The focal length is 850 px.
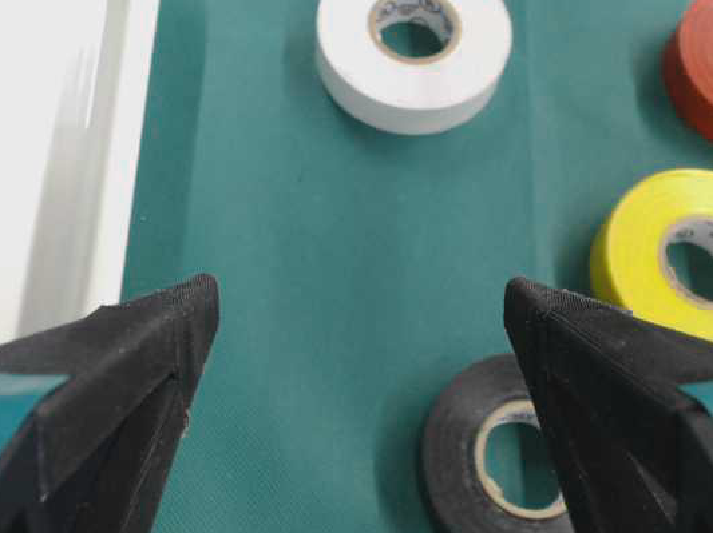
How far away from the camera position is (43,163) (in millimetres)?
309

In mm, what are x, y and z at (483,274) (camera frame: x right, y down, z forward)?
(46, 3, 310)

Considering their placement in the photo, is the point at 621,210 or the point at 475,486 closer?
the point at 475,486

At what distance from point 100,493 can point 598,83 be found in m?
0.279

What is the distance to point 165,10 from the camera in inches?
13.40

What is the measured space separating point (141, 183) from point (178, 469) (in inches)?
4.13

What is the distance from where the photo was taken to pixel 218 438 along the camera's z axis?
0.915 ft

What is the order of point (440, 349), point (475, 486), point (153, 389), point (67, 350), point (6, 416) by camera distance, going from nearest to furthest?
1. point (6, 416)
2. point (67, 350)
3. point (153, 389)
4. point (475, 486)
5. point (440, 349)

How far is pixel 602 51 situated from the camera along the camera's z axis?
0.353 metres

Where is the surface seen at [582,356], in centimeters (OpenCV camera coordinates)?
(3.2, 1.3, 12.2)

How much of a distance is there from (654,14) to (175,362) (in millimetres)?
298

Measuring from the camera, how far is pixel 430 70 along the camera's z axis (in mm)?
319

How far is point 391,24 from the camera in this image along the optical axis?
34.7 cm

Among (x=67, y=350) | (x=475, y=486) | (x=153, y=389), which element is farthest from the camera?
(x=475, y=486)

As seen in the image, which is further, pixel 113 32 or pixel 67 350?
pixel 113 32

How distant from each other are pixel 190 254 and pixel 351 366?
0.229 ft

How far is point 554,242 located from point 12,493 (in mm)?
254

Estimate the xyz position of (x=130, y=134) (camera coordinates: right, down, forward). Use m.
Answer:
(-0.073, -0.043, 0.273)

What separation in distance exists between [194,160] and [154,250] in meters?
0.039

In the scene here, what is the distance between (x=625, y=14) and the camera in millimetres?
361

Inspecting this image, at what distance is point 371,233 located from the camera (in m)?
0.312

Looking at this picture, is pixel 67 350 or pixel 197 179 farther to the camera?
pixel 197 179

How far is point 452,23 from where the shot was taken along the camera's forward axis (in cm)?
33.1
